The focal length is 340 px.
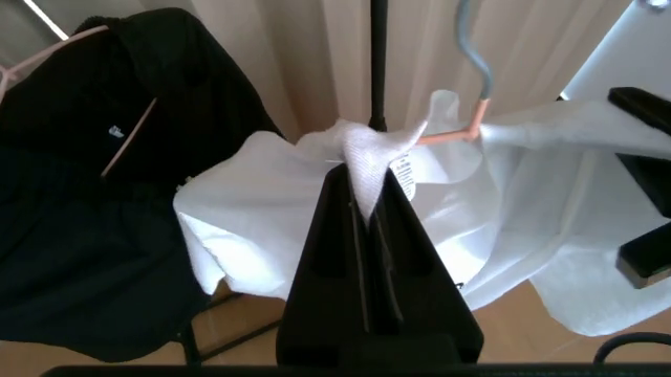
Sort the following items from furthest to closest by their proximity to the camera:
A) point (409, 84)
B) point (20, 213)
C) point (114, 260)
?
point (409, 84) > point (114, 260) > point (20, 213)

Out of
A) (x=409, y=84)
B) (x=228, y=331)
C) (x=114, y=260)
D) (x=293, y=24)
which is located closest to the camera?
(x=114, y=260)

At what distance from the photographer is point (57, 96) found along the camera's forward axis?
0.34 metres

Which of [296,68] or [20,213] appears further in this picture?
[296,68]

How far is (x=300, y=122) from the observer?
89.0 centimetres

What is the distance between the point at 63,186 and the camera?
335mm

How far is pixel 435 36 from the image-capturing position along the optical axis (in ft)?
2.46

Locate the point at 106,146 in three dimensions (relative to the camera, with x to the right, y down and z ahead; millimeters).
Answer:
(-276, -51, 405)

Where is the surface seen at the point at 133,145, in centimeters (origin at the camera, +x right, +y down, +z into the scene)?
(-25.4, -5.5, 42.5)

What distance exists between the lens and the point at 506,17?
776mm

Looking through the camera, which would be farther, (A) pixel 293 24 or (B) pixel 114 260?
(A) pixel 293 24

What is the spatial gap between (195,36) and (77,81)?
0.16 m

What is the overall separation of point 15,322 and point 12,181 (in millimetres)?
159

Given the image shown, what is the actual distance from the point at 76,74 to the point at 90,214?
0.15 metres

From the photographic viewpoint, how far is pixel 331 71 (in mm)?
771

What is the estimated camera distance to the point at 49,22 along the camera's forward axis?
0.44 m

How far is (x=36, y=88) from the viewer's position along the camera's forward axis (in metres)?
0.32

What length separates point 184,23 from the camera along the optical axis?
0.44m

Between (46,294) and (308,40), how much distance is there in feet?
1.94

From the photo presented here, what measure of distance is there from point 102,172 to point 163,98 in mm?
114

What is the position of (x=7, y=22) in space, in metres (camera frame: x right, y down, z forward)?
(-0.404, -0.206, 0.414)

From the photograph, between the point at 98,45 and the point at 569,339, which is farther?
the point at 569,339

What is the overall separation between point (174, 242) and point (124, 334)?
0.15 metres
